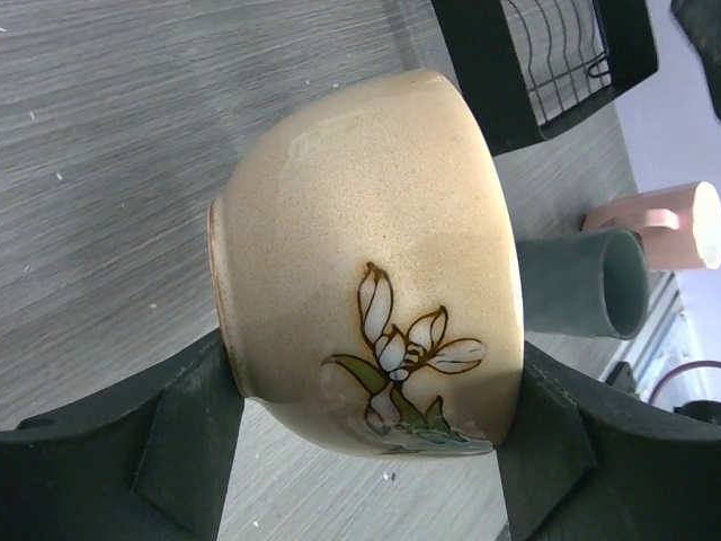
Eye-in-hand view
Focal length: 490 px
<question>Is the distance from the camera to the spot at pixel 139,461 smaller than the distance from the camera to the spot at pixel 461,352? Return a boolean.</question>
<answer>true</answer>
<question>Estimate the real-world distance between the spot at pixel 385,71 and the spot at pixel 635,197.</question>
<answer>approx. 29.7cm</answer>
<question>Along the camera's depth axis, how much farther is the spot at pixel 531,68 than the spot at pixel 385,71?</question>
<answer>approx. 8.7cm</answer>
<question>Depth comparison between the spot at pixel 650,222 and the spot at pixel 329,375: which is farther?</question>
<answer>the spot at pixel 650,222</answer>
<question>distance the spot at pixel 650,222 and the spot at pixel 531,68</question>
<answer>approx. 17.2cm</answer>
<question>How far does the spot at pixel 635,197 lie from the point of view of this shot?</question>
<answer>approx. 47.7cm</answer>
